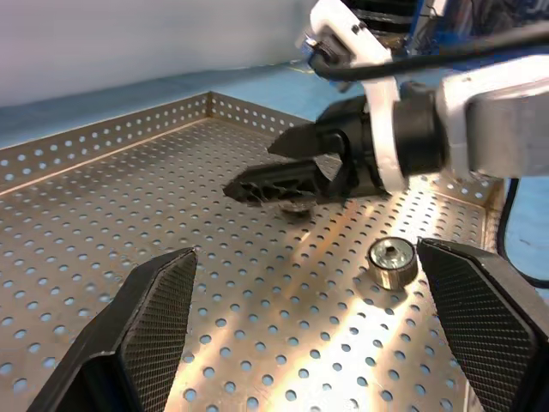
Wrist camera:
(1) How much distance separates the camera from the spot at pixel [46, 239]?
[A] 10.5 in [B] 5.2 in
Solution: [A] 10.5 in
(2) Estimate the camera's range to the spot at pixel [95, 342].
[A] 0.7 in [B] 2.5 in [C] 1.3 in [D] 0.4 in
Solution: [B] 2.5 in
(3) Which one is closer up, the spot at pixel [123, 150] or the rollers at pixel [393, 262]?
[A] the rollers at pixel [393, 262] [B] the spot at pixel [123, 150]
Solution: [A] the rollers at pixel [393, 262]
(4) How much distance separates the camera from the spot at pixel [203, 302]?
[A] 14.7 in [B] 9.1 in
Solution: [B] 9.1 in
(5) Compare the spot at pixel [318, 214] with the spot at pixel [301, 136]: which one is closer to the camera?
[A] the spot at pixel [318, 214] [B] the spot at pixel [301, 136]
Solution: [B] the spot at pixel [301, 136]
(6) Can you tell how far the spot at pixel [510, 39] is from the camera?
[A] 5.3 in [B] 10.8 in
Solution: [A] 5.3 in
